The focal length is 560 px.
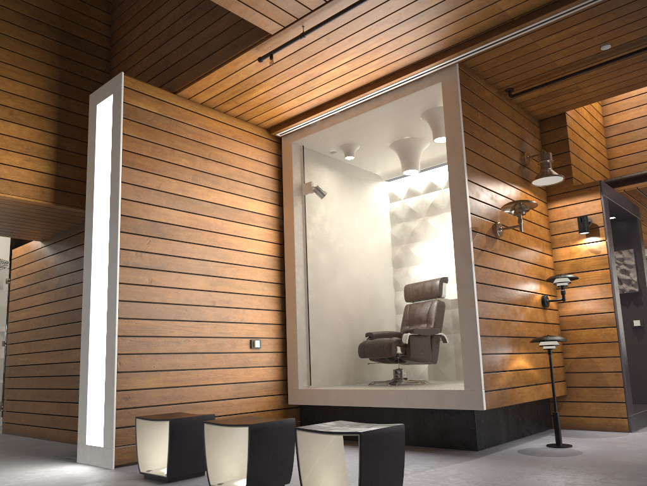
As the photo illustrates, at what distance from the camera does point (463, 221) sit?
14.1 feet

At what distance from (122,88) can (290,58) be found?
1.38 metres

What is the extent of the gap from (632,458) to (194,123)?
431 centimetres

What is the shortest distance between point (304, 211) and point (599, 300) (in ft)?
9.63

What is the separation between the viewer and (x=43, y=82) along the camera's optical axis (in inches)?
207

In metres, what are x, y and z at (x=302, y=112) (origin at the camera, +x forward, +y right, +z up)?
(5.37, -0.20, 1.51)

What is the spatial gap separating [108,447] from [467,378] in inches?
106

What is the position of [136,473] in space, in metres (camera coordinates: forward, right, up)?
(3.83, -1.28, -1.39)

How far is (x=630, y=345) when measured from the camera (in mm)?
6135

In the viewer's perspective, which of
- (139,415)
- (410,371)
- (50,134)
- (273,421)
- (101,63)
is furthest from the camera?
(410,371)

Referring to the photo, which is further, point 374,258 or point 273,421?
point 374,258

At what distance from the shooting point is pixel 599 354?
16.9 feet

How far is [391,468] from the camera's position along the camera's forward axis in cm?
263

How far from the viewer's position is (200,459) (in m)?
3.62

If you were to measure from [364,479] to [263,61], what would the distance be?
3.29m

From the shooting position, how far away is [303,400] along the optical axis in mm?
5223

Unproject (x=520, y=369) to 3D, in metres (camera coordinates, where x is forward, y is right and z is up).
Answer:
(4.65, 1.64, -0.82)

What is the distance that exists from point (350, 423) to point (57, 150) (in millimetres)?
4017

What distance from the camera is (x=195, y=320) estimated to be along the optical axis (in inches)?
187

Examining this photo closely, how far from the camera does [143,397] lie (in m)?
4.29

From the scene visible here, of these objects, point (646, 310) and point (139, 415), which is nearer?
point (139, 415)

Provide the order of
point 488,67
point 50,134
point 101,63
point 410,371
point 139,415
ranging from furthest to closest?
point 410,371, point 101,63, point 50,134, point 488,67, point 139,415

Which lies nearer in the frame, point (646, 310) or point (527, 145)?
point (527, 145)
